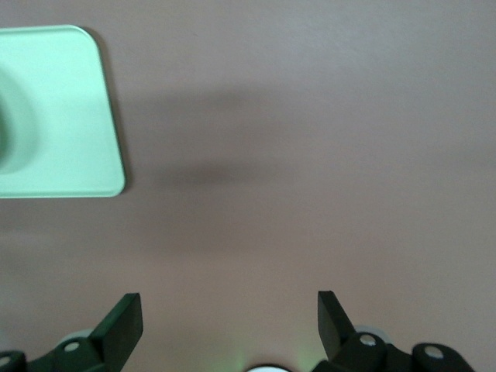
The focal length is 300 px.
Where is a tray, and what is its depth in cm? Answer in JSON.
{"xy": [59, 145], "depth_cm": 50.1}
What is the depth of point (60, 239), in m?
0.58
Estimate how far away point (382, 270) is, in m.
0.54
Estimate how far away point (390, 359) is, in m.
0.10
